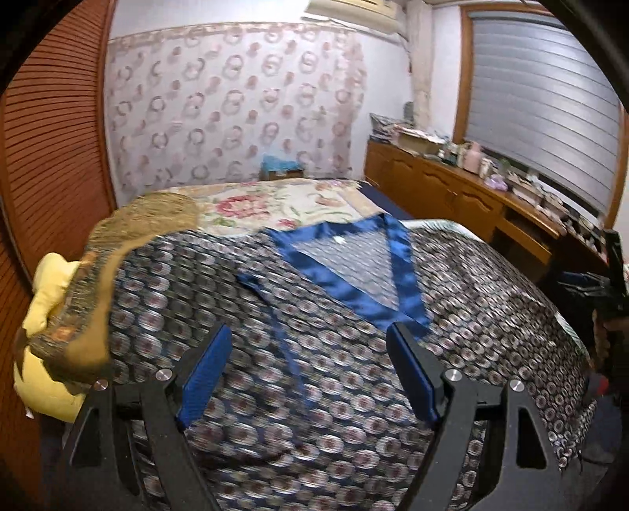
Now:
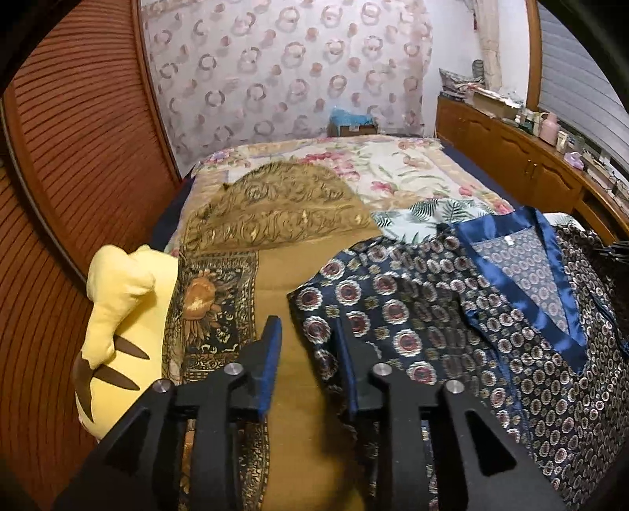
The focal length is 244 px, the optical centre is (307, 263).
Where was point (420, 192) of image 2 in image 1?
hidden
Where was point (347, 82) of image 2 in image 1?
[279, 129]
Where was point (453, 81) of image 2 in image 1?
[382, 124]
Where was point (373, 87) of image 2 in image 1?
[304, 133]
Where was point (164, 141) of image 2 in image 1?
[108, 176]
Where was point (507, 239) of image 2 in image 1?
[337, 238]
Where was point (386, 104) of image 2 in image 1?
[315, 149]
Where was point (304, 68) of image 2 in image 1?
[241, 116]
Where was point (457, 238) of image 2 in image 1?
[269, 235]
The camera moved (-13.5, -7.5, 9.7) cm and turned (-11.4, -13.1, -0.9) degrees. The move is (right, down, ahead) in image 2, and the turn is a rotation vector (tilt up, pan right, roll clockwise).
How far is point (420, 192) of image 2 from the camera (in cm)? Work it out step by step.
Match in image 1: hidden, so can't triangulate
Depth by eye ≈ 80.3 cm
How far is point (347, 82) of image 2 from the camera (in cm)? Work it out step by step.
Match in image 1: (279, 129)
Lens distortion: too large to triangulate
Depth by eye ≈ 149.8 cm
